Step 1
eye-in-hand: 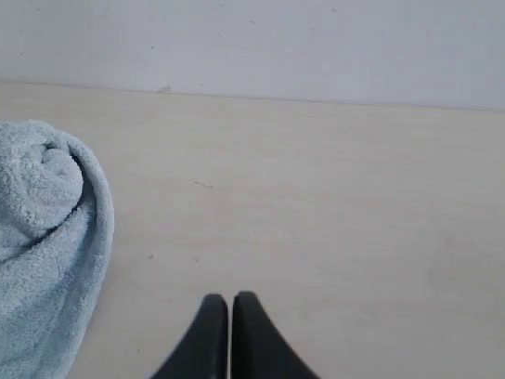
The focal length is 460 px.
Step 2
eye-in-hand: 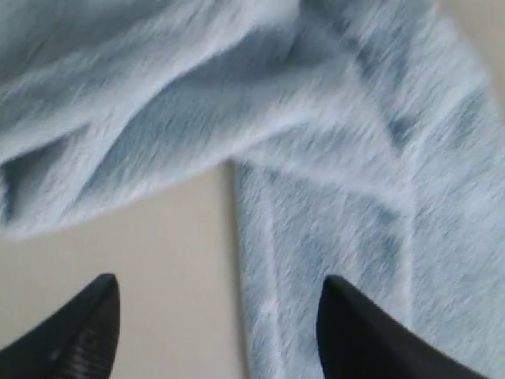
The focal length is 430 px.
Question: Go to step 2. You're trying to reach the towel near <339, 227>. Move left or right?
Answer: Right!

